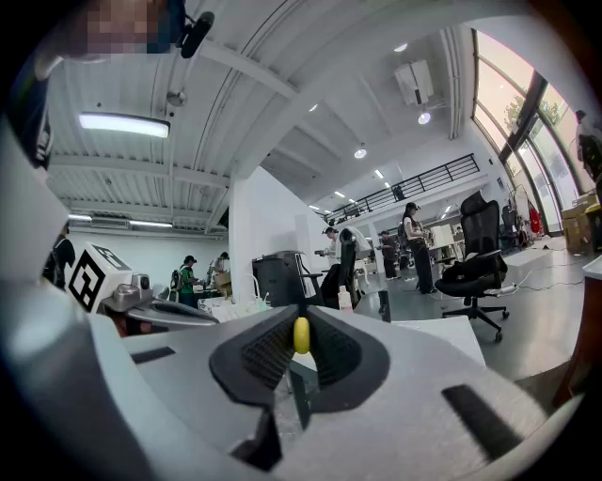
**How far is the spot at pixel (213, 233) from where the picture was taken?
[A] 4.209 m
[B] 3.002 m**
A

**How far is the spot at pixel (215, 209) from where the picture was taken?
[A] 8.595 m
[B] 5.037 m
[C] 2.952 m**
C

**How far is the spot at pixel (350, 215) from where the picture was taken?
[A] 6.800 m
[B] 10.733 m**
A

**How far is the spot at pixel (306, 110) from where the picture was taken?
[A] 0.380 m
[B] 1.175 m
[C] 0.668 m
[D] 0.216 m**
B

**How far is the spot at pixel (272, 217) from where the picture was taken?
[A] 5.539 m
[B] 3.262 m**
B

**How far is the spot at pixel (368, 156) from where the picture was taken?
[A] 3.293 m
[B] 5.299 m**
B

